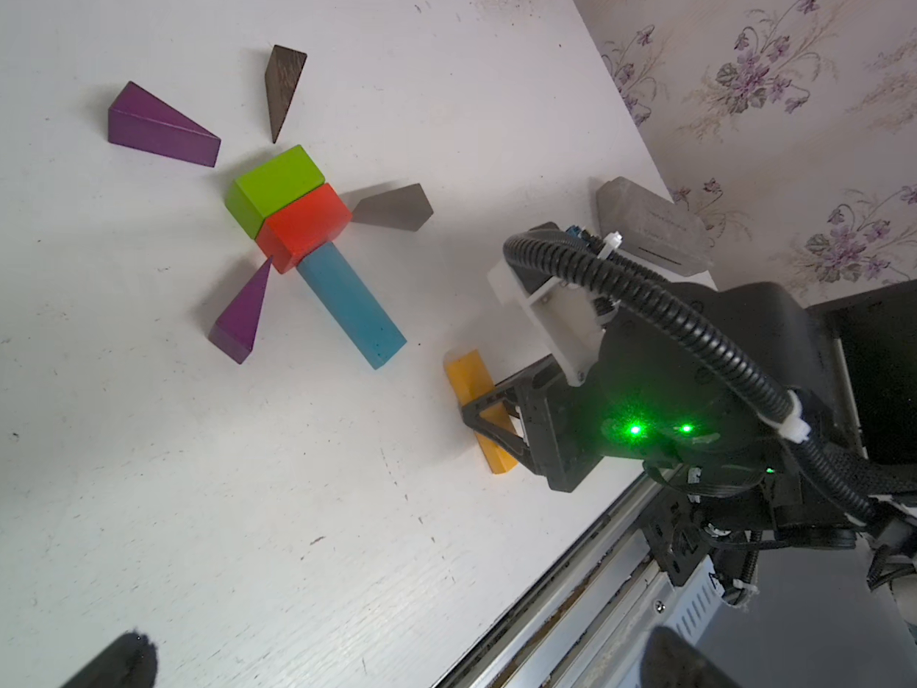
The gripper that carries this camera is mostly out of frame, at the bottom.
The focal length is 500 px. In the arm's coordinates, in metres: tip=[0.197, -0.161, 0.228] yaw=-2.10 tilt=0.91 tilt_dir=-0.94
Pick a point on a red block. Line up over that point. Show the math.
Red block: pixel (316, 217)
Where the gripper would land: (218, 595)
Gap right in the image: about 0.033 m
Gap up in the image: about 0.225 m
Image right, in the arm's axes = (cos(yaw), sin(yaw)) = (cos(-2.10), sin(-2.10)) = (-0.505, -0.863)
Image up, in the arm's axes = (-sin(yaw), cos(yaw)) = (0.863, -0.505)
Move = gap right * image right + gap up * image up = 0.033 * (-0.505, -0.863) + 0.225 * (0.863, -0.505) = (0.178, -0.142) m
Target = tip + move = (0.197, -0.161) + (0.178, -0.142) = (0.375, -0.303) m
Length of the move = sqrt(0.178^2 + (-0.142)^2) = 0.228 m
Lined up already (within 0.02 m)? 0.228 >= 0.02, so no
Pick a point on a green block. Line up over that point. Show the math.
Green block: pixel (277, 183)
Where the gripper would land: (218, 595)
Gap right in the image: about 0.005 m
Gap up in the image: about 0.241 m
Image right, in the arm's axes = (cos(yaw), sin(yaw)) = (cos(-2.10), sin(-2.10)) = (-0.505, -0.863)
Image up, in the arm's axes = (-sin(yaw), cos(yaw)) = (0.863, -0.505)
Move = gap right * image right + gap up * image up = 0.005 * (-0.505, -0.863) + 0.241 * (0.863, -0.505) = (0.205, -0.126) m
Target = tip + move = (0.197, -0.161) + (0.205, -0.126) = (0.402, -0.287) m
Length of the move = sqrt(0.205^2 + (-0.126)^2) = 0.241 m
Lined up already (within 0.02 m)? 0.241 >= 0.02, so no
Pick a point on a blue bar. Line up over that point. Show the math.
Blue bar: pixel (326, 272)
Where the gripper would land: (218, 595)
Gap right in the image: about 0.048 m
Gap up in the image: about 0.197 m
Image right, in the arm's axes = (cos(yaw), sin(yaw)) = (cos(-2.10), sin(-2.10)) = (-0.505, -0.863)
Image up, in the arm's axes = (-sin(yaw), cos(yaw)) = (0.863, -0.505)
Move = gap right * image right + gap up * image up = 0.048 * (-0.505, -0.863) + 0.197 * (0.863, -0.505) = (0.146, -0.141) m
Target = tip + move = (0.197, -0.161) + (0.146, -0.141) = (0.343, -0.302) m
Length of the move = sqrt(0.146^2 + (-0.141)^2) = 0.203 m
Lined up already (within 0.02 m)? 0.203 >= 0.02, so no
